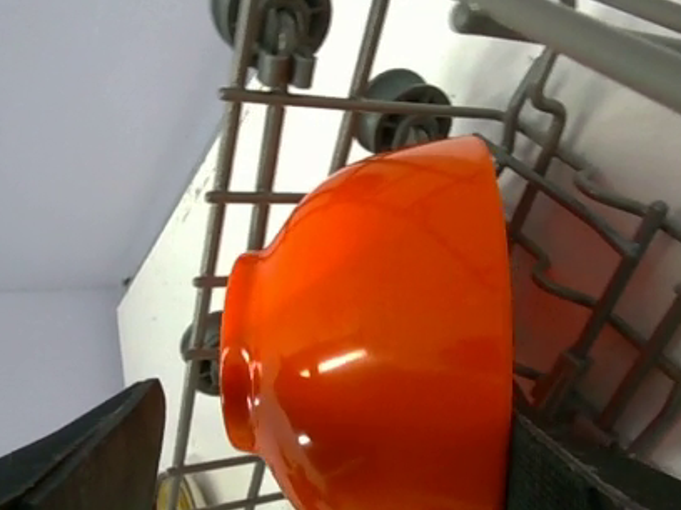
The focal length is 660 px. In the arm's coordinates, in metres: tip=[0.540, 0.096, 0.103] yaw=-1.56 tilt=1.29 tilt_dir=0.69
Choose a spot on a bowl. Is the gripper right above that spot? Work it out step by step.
Bowl: at (381, 370)
Where the gripper would land: (562, 358)
Offset right in the image ≈ 0.042 m (measured parallel to the ground, though from here the point appears left of the landing spot)
Offset up in the image ≈ 0.008 m
Image right, in the arm's axes = (cos(yaw), sin(yaw)) = (cos(-1.56), sin(-1.56)) = (0.011, -1.000)
Image up, in the arm's axes = (-sin(yaw), cos(yaw)) = (1.000, 0.011)
Move = offset right × image right + offset up × image up = 0.042 × (0.011, -1.000) + 0.008 × (1.000, 0.011) = (0.008, -0.042) m
Target = tip + move = (0.540, 0.096) + (0.008, -0.042) = (0.548, 0.054) m
Distance to move = √(0.008² + (-0.042)²) = 0.043 m
Lined up (within 0.02 m)? 0.043 ≥ 0.02, so no
